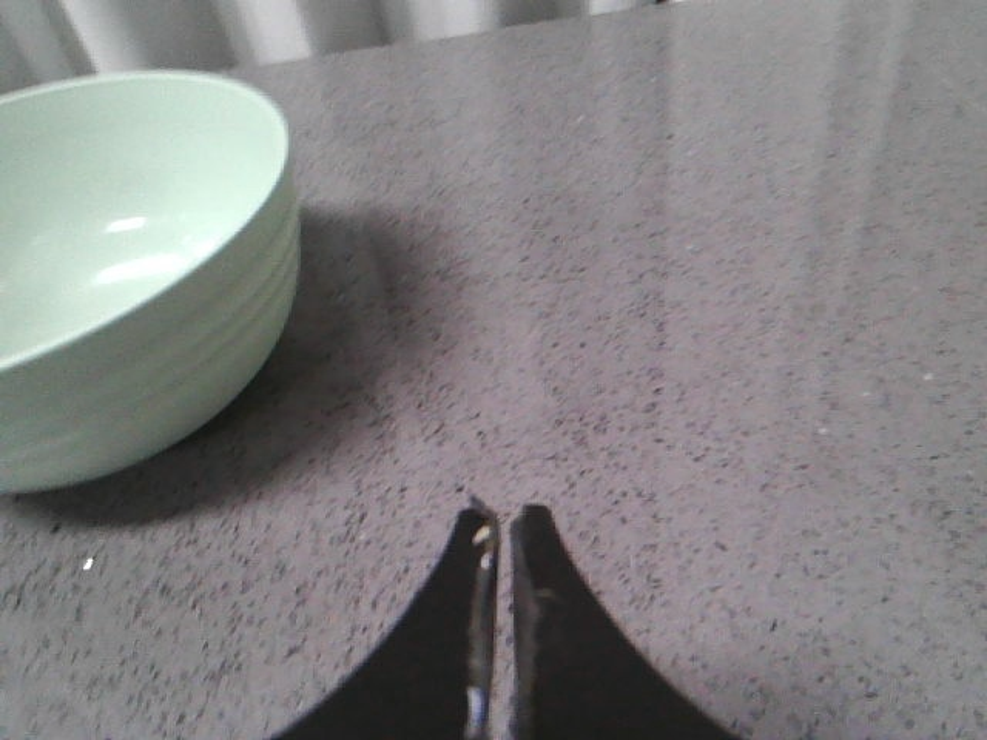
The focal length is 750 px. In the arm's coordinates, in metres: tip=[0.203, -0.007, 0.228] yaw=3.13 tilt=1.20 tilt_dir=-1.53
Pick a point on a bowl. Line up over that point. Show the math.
Bowl: pixel (148, 207)
Spot straight below the gripper: below the picture
Error right in the picture: about -0.170 m
Error up in the picture: about 0.249 m
Picture right, in the arm's axes = (cos(yaw), sin(yaw)) = (cos(3.13), sin(3.13)) = (-1.000, 0.012)
Picture up, in the arm's axes = (-sin(yaw), cos(yaw)) = (-0.012, -1.000)
Move = error right * picture right + error up * picture up = -0.170 * (-1.000, 0.012) + 0.249 * (-0.012, -1.000) = (0.167, -0.251) m
Goal = tip + move = (0.203, -0.007) + (0.167, -0.251) = (0.370, -0.258) m
Length of the move = sqrt(0.167^2 + (-0.251)^2) = 0.301 m
Lined up before moving (within 0.02 m)? 0.301 >= 0.02, so no
